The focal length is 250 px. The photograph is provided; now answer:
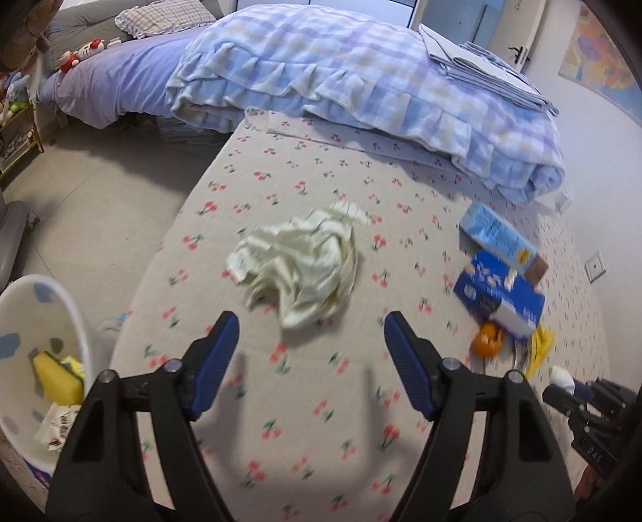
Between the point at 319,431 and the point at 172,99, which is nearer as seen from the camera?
the point at 319,431

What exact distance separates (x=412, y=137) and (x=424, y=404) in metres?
0.29

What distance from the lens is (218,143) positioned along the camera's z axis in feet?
2.51

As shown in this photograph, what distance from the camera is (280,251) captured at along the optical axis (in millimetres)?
152

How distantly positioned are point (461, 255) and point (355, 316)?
0.490ft

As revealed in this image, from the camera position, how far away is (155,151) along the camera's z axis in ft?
2.31

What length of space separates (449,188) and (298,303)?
11.34 inches

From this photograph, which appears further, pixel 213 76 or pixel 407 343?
pixel 213 76

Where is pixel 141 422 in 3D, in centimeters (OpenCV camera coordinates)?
(-10.3, 10.3, 9.6)

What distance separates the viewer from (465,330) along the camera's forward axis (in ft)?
0.58

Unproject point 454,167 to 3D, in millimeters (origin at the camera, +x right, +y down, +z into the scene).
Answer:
(214, -127, 308)

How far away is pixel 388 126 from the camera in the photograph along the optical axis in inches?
10.55

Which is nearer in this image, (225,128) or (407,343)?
(407,343)

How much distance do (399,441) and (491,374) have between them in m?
0.11

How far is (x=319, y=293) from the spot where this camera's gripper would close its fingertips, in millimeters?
14

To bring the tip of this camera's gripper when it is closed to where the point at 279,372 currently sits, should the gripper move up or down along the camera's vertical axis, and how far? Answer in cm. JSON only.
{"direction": "down", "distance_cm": 3.8}

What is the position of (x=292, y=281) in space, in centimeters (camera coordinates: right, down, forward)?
(-1.1, 1.6, 14.2)

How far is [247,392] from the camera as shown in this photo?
0.416ft

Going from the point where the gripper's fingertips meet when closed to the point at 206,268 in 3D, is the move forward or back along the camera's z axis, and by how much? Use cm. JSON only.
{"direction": "forward", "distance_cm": 3.7}

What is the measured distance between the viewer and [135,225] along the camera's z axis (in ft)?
1.74

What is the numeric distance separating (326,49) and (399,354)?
0.37 meters

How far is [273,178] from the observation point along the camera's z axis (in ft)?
0.77

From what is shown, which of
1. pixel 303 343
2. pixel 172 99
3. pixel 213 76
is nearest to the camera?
pixel 303 343

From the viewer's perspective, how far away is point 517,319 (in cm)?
14.4

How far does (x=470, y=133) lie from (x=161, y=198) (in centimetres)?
72.0

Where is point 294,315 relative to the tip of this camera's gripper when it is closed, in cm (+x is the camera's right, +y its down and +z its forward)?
(-0.9, 0.1, 0.9)

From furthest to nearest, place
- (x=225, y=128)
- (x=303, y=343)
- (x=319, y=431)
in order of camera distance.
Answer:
(x=225, y=128) → (x=303, y=343) → (x=319, y=431)
